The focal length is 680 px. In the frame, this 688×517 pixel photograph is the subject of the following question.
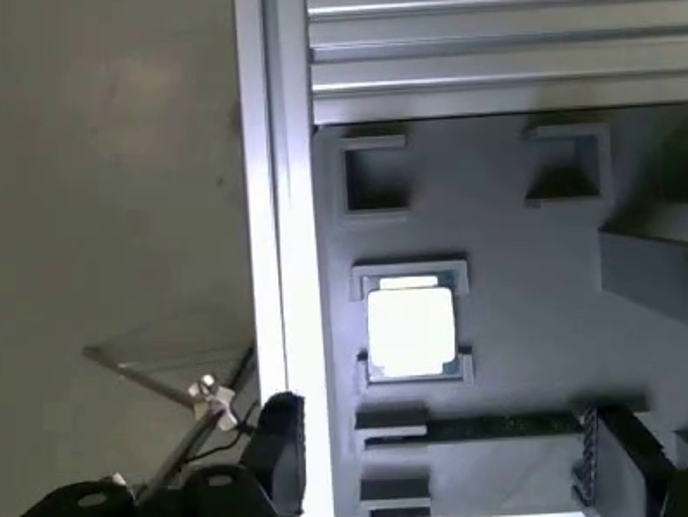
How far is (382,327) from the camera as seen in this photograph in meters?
0.327

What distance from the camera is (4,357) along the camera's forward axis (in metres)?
1.155

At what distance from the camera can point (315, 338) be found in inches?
13.70

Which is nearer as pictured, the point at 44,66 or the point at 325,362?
the point at 325,362

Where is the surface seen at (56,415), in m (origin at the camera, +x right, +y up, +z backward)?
(-0.474, -0.258, -1.157)

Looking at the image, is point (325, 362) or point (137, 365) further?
point (137, 365)

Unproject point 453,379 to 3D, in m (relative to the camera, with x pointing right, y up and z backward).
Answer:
(0.054, -0.058, -0.333)

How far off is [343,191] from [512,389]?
0.439 feet

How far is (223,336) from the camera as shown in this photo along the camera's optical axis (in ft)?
3.697

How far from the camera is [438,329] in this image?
326mm

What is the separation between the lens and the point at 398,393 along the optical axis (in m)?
0.340

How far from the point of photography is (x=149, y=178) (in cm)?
111.7

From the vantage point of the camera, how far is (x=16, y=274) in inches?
44.97

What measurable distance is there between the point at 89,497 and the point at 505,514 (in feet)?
0.930

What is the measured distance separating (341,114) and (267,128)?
0.038 m

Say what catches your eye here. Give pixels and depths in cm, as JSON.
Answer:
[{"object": "grey holder", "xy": [548, 296], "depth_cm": 33.6}, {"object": "cpu", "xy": [410, 329], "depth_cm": 32.7}]

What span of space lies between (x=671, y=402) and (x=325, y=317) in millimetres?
180

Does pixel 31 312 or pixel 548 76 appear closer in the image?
pixel 548 76
